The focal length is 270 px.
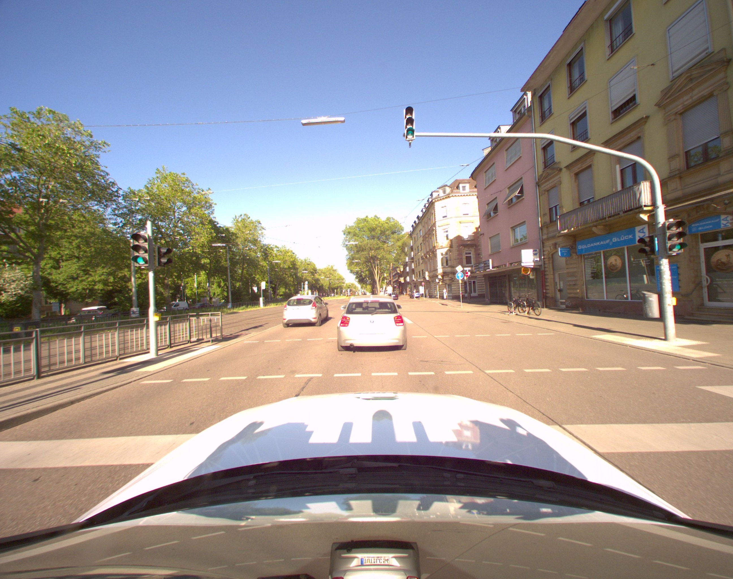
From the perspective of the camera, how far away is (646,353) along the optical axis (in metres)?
6.10

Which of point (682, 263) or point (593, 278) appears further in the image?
point (593, 278)

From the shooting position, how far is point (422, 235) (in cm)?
5565

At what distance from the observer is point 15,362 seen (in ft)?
24.1

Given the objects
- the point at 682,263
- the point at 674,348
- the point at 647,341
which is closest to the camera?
the point at 674,348

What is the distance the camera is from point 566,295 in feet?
53.1

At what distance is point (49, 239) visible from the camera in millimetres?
24921

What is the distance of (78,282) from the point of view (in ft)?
128

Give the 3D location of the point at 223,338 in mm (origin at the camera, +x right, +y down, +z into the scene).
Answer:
(-5179, 1745, 9574)

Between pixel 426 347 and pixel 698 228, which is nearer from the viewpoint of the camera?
pixel 426 347

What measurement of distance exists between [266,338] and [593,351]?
9.36m

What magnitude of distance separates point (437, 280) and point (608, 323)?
1299 inches

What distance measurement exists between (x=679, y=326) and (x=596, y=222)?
19.2ft

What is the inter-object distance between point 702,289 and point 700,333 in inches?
147

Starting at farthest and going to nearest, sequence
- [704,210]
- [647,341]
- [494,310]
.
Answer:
[494,310]
[704,210]
[647,341]

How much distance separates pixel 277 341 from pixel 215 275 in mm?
48226

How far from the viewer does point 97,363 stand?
6278 mm

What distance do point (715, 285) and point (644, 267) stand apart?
4.11 metres

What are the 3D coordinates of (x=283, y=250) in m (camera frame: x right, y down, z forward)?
(-24.74, -10.42, 77.18)

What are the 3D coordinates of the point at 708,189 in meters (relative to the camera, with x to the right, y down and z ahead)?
(10.92, -3.16, 8.89)

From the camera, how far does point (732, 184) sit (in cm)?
836

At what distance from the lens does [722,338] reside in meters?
6.87
